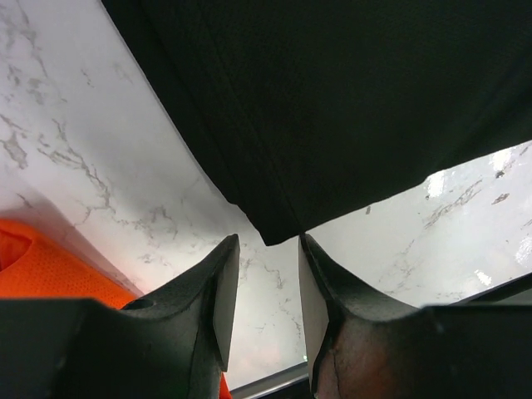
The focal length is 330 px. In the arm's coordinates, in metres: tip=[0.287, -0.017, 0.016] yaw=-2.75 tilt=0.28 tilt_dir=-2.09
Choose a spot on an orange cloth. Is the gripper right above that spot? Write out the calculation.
Orange cloth: at (37, 268)
Where the gripper would land: (266, 238)
Gap right in the picture ≈ -0.084 m
Gap up in the picture ≈ 0.021 m (measured parallel to the ground, though from here the point appears below the landing spot)
Picture right, in the arm's axes = (cos(yaw), sin(yaw)) = (cos(-2.75), sin(-2.75)) = (-0.924, -0.382)
Picture up, in the arm's axes = (-sin(yaw), cos(yaw)) = (0.382, -0.924)
Move = gap right × picture right + gap up × picture up = -0.084 × (-0.924, -0.382) + 0.021 × (0.382, -0.924) = (0.086, 0.013) m
New position = tip + move = (0.287, -0.017) + (0.086, 0.013) = (0.373, -0.004) m
Distance to move = √(0.086² + 0.013²) = 0.087 m
Lined up (within 0.02 m)? 0.087 ≥ 0.02, so no
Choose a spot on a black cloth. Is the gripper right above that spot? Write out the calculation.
Black cloth: at (317, 108)
Where the gripper would land: (266, 238)
Gap right in the picture ≈ 0.021 m
Gap up in the picture ≈ 0.059 m
Picture right, in the arm's axes = (cos(yaw), sin(yaw)) = (cos(-2.75), sin(-2.75)) = (-0.924, -0.382)
Picture up, in the arm's axes = (-sin(yaw), cos(yaw)) = (0.382, -0.924)
Move = gap right × picture right + gap up × picture up = 0.021 × (-0.924, -0.382) + 0.059 × (0.382, -0.924) = (0.003, -0.063) m
New position = tip + move = (0.287, -0.017) + (0.003, -0.063) = (0.290, -0.080) m
Distance to move = √(0.003² + (-0.063)²) = 0.063 m
Lined up (within 0.02 m)? 0.063 ≥ 0.02, so no
